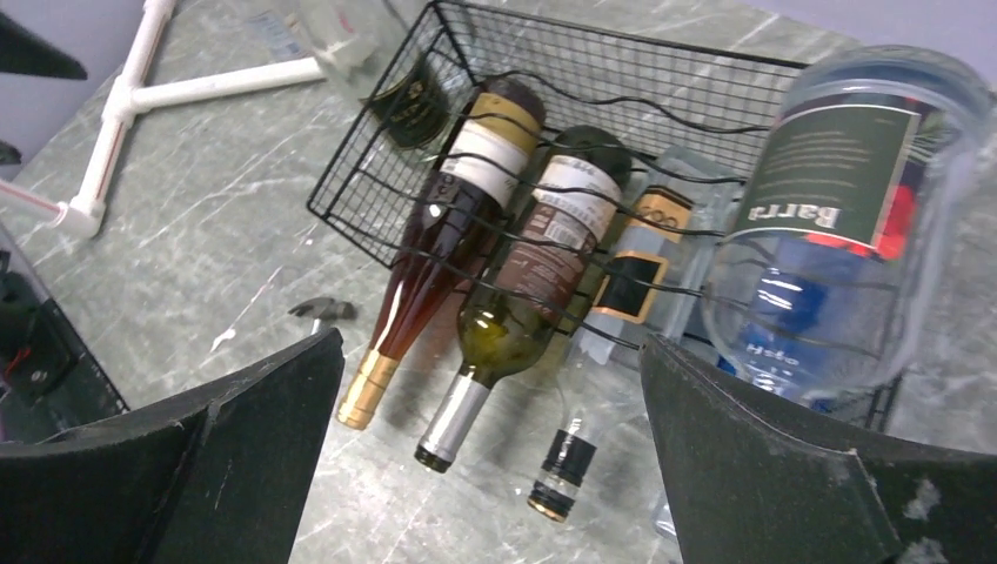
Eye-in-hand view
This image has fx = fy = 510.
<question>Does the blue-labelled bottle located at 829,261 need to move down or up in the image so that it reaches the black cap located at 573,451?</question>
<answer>down</answer>
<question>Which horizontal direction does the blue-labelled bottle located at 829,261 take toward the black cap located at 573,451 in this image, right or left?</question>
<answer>left</answer>
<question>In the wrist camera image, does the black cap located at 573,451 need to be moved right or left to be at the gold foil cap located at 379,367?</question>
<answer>left</answer>
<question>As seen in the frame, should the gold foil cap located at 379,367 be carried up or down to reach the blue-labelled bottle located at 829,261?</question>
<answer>up</answer>
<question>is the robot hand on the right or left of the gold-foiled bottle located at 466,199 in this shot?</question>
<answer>right</answer>
